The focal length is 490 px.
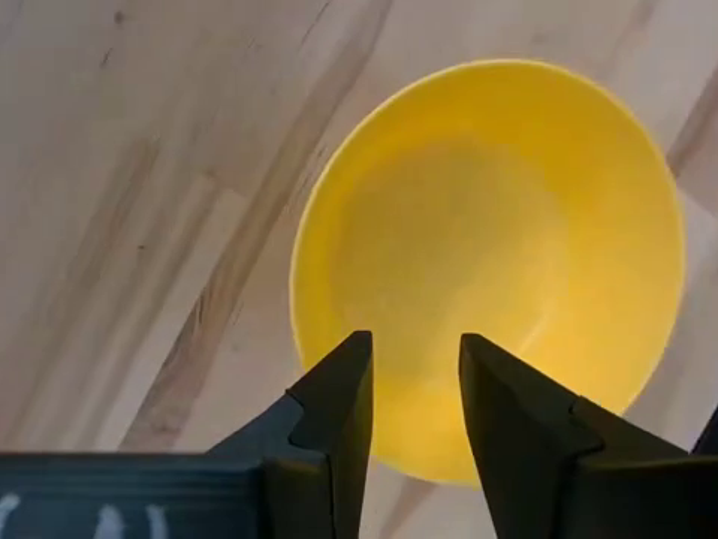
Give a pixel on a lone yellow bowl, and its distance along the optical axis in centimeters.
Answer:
(488,256), 17.3 centimeters

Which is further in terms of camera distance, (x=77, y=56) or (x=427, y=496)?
(x=427, y=496)

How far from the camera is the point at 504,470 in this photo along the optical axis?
7.9cm

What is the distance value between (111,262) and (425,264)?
103mm

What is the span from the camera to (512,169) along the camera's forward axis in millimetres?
165

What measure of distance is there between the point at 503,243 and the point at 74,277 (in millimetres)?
143

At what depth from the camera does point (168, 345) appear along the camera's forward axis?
164 millimetres

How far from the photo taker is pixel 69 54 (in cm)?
14.4

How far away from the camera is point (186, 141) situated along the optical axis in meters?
0.15

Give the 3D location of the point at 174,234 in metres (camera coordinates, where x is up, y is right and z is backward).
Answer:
(0.011, -0.059, -0.159)

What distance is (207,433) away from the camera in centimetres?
17.2

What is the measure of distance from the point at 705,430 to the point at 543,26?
0.656ft

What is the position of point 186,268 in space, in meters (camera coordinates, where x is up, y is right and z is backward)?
(0.000, -0.057, -0.161)

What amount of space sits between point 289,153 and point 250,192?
0.060 ft

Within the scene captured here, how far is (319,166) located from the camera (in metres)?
0.17

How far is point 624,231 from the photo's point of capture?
0.15 meters
